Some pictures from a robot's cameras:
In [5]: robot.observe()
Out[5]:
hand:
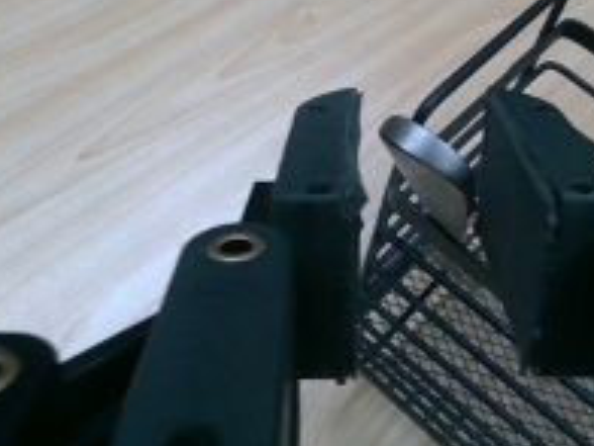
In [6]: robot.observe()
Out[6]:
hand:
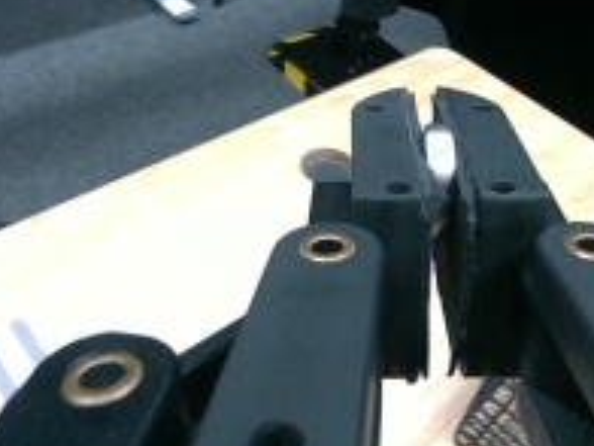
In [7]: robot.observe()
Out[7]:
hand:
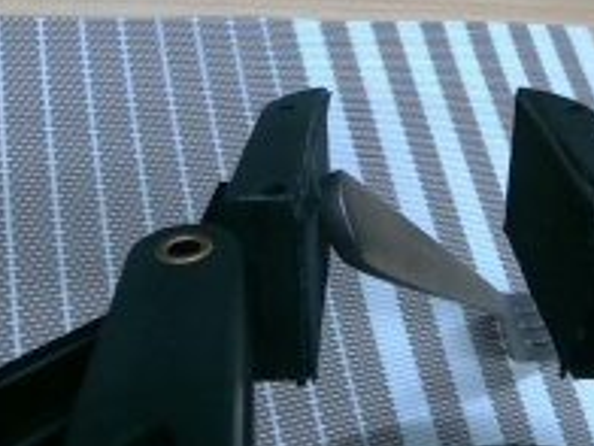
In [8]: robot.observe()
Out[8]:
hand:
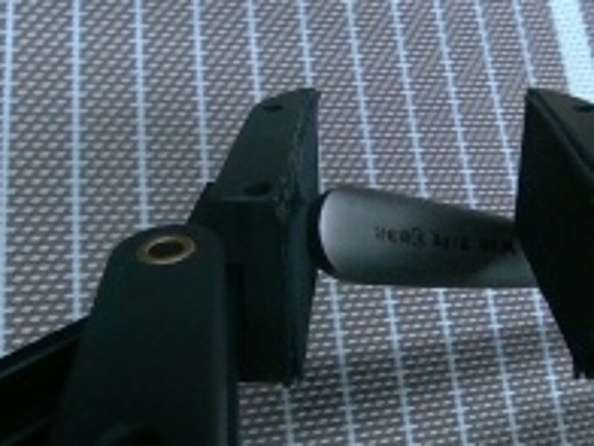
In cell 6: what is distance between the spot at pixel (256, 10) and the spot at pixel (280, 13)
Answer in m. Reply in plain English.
Straight-line distance, the spot at pixel (256, 10) to the spot at pixel (280, 13): 0.075 m.
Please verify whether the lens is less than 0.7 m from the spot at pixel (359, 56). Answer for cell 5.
yep
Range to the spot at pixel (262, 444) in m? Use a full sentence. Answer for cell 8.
The spot at pixel (262, 444) appears at a camera distance of 0.135 m.
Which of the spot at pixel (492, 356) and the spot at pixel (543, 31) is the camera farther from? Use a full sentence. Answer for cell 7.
Measured from the camera, the farther of the spot at pixel (492, 356) and the spot at pixel (543, 31) is the spot at pixel (543, 31).
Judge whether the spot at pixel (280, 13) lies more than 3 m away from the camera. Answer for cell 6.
nope
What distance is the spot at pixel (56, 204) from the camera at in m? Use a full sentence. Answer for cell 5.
The spot at pixel (56, 204) lies at roughly 0.283 m from the camera.
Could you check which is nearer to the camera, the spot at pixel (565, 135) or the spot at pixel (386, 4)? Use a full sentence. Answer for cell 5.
Between the spot at pixel (565, 135) and the spot at pixel (386, 4), the lens is nearest to the spot at pixel (565, 135).
